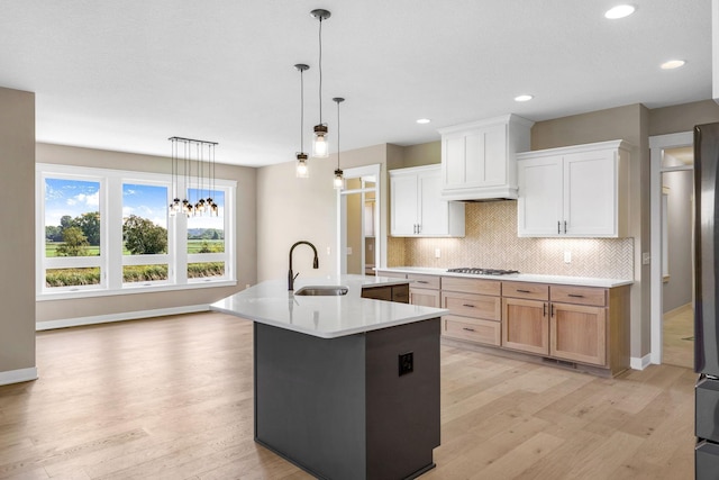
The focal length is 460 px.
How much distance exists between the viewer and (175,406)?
357 cm

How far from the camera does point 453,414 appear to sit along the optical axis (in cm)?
341

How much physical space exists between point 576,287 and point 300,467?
312 centimetres

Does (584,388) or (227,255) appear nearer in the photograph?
(584,388)

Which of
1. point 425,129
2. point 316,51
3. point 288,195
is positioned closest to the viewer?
point 316,51

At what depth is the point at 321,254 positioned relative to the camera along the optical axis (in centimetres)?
745

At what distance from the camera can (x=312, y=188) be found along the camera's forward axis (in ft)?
25.0

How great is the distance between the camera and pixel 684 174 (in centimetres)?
783

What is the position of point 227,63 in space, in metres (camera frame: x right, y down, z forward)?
(-1.01, -1.35, 3.52)

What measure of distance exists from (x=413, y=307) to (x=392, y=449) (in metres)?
0.75

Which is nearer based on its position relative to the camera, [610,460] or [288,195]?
[610,460]

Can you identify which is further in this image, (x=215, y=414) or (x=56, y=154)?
(x=56, y=154)

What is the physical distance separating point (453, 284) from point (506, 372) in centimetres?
123

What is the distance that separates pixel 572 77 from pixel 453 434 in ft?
9.81

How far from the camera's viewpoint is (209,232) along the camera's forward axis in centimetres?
831

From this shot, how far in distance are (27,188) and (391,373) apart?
3.89 metres

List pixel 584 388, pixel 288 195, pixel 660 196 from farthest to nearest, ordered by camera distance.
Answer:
pixel 288 195 > pixel 660 196 > pixel 584 388

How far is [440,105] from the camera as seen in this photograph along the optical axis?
183 inches

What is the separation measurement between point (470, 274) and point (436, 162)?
71.2 inches

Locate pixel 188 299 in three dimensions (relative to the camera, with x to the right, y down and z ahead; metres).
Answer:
(-2.93, 1.02, 7.90)

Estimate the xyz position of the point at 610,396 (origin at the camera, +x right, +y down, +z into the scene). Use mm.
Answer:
(2076, 1291, 3812)

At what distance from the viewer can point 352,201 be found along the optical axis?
7.98 metres

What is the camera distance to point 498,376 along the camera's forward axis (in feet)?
14.3
